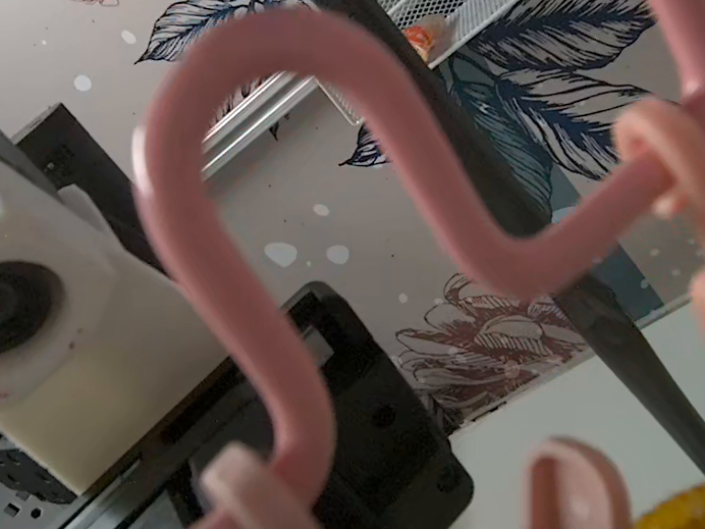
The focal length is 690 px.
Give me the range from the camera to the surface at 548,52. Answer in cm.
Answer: 58.4 centimeters
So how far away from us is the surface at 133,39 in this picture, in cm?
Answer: 63.5 centimeters
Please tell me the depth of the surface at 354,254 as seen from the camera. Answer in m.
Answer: 0.724 meters
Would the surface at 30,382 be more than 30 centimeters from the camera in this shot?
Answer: no
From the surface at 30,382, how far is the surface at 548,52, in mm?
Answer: 544 millimeters
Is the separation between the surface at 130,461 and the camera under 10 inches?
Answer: yes
